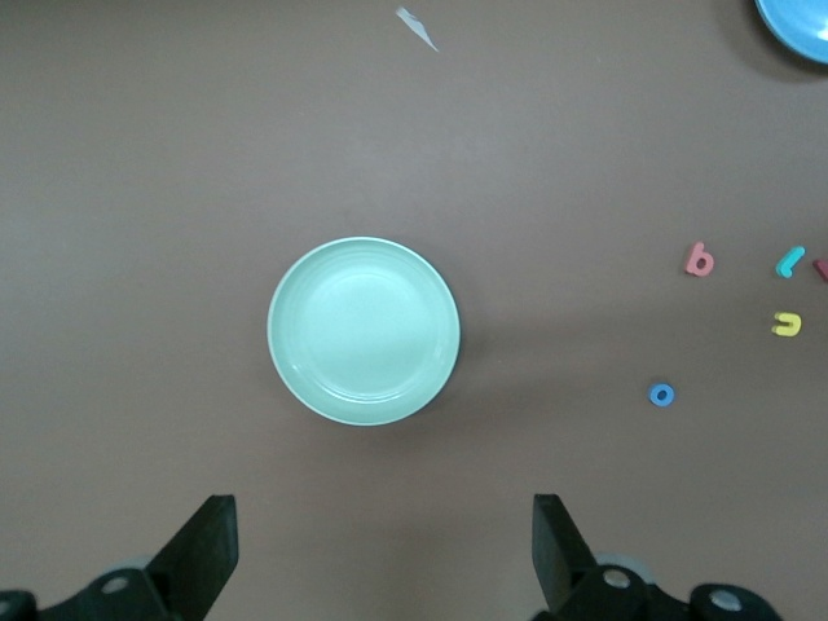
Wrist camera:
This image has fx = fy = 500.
how much distance between gripper fingers and the green plate at [364, 322]
Tell me briefly.
Right now, the green plate at [364, 322] is 38 centimetres from the gripper tips.
